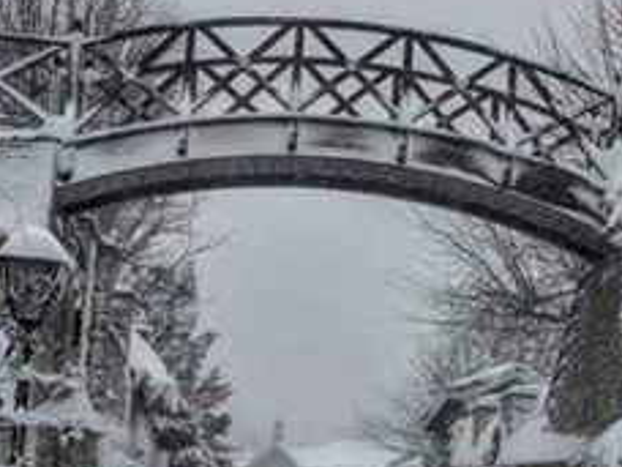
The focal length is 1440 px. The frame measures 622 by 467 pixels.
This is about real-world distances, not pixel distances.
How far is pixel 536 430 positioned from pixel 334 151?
5356 millimetres

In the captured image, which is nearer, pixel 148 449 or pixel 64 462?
pixel 64 462

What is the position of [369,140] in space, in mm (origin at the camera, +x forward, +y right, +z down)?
(16242, 664, -1044)

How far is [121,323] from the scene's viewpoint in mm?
25293

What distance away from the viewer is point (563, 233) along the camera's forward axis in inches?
652

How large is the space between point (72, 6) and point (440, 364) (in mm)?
22350

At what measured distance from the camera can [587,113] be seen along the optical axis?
17033mm

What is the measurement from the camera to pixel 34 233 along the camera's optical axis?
10171mm

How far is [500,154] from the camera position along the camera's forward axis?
16.3 meters

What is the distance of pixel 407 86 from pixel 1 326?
6.82 meters

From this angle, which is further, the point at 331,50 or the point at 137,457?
the point at 137,457

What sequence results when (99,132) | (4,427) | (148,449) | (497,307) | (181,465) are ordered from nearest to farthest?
(4,427) < (99,132) < (497,307) < (148,449) < (181,465)

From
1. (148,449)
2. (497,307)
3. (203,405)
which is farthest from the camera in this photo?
(203,405)

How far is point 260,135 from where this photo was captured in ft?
53.5

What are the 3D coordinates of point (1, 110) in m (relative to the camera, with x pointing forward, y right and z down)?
(24.71, -5.20, -2.07)

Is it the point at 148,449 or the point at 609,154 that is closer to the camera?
the point at 609,154

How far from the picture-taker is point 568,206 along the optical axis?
53.7 ft

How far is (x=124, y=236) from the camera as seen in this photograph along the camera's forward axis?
91.6 ft

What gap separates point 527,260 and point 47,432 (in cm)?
1131

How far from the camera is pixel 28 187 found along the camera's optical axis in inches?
622

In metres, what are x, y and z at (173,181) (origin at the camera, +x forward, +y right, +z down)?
(16.38, -1.54, -0.58)

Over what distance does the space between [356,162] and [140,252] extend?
13412 millimetres

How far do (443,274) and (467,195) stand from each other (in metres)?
10.0
